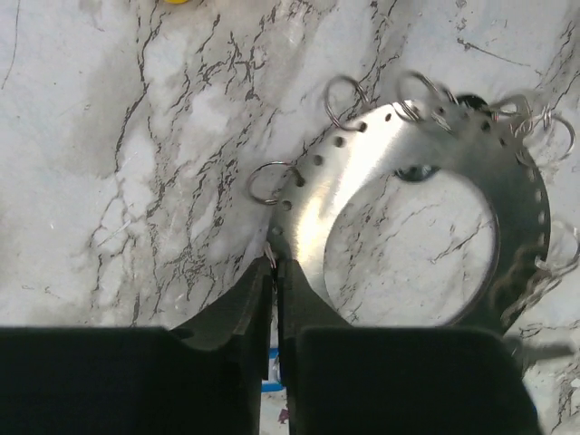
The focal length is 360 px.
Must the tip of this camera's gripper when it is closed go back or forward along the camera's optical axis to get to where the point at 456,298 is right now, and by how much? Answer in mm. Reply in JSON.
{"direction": "forward", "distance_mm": 30}

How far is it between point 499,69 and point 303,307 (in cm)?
14.0

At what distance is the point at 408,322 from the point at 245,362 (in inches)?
5.26

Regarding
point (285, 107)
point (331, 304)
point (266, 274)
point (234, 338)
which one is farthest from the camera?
point (331, 304)

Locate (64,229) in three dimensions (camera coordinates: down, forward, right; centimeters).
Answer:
(0.3, 14.7, -9.5)

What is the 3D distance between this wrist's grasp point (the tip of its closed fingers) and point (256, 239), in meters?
0.017

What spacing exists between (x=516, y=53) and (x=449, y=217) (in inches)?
3.01

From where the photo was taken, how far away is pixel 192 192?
15.0 centimetres

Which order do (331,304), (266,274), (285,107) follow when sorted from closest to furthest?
(266,274) < (285,107) < (331,304)

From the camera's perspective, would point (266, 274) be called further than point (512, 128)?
No

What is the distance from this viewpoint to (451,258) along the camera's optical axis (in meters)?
0.173

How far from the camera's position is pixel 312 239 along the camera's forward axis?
0.520 feet

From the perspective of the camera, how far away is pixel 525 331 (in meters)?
0.189

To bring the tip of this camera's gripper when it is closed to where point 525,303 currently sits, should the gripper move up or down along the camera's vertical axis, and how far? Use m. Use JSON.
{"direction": "down", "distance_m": 0.023}

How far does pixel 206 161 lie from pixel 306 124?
0.045 metres

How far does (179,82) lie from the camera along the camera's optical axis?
0.456ft

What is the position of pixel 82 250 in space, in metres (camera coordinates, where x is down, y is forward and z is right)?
(0.012, 0.149, -0.089)

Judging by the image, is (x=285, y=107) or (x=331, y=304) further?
(x=331, y=304)

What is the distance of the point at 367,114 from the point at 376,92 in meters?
0.011

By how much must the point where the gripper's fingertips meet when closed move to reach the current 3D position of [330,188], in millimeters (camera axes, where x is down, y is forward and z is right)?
(-33, 4, 23)

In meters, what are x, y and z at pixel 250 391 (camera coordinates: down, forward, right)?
(0.035, 0.074, -0.009)

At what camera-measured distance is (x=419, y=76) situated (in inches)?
5.92

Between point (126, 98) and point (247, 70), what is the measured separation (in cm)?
4.9

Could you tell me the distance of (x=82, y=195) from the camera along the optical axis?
144 mm

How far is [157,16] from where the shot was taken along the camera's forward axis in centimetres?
13.3

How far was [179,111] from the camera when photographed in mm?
142

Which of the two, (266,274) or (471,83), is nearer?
(266,274)
